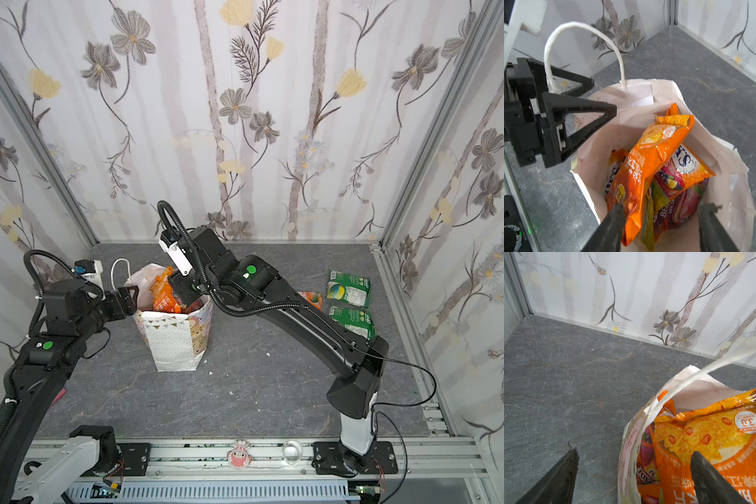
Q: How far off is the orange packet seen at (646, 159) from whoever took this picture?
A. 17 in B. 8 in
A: B
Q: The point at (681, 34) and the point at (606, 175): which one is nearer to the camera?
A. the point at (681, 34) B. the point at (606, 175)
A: B
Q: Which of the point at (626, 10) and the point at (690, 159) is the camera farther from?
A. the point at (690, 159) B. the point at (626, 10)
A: B
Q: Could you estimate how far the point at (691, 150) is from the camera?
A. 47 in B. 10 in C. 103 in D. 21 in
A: B
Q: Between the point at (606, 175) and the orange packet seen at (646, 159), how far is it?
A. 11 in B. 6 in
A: B
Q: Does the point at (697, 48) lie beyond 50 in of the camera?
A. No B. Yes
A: A
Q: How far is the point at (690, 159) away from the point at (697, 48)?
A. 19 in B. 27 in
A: A
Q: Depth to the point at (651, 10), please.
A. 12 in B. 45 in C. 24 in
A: C
